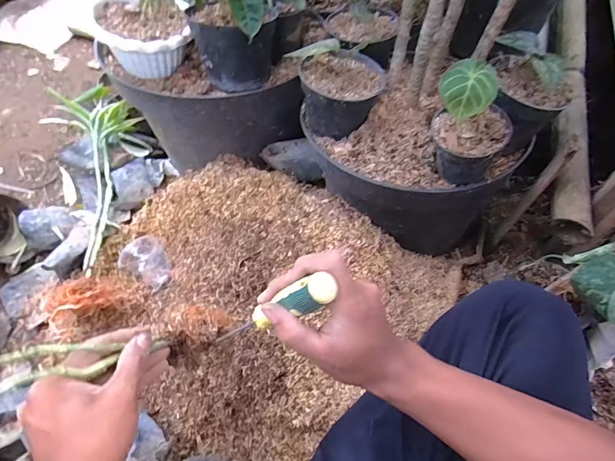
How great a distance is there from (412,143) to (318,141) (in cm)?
14.4

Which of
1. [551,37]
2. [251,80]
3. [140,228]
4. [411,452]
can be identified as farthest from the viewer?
[551,37]

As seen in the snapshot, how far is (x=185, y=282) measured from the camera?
2.127ft

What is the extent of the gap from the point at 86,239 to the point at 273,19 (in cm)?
47.6

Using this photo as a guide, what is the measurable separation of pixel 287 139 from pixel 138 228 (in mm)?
319

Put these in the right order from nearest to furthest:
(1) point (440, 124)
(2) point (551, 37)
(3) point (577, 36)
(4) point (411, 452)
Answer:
(4) point (411, 452)
(1) point (440, 124)
(3) point (577, 36)
(2) point (551, 37)

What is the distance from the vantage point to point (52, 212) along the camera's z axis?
79.0 centimetres

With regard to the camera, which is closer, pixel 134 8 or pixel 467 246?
pixel 134 8

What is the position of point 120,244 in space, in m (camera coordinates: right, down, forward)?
(-0.328, 0.026, 0.720)

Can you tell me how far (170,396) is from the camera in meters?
0.57

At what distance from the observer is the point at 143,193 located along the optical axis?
0.78 m

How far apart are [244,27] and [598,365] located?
0.70m

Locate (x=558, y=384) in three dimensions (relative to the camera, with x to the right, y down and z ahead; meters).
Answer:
(0.262, 0.161, 0.370)

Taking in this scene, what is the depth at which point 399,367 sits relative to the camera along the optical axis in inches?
12.90

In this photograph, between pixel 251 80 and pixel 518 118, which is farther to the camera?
pixel 251 80

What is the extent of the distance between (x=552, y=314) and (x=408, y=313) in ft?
0.76

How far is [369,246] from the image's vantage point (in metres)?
0.59

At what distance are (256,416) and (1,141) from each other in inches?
38.09

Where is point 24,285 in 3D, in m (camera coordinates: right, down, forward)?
(-0.513, 0.101, 0.761)

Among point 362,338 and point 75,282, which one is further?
point 75,282

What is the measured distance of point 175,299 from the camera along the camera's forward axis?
25.19 inches

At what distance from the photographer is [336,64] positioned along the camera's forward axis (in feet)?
1.89

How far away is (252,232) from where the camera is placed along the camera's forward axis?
24.76 inches
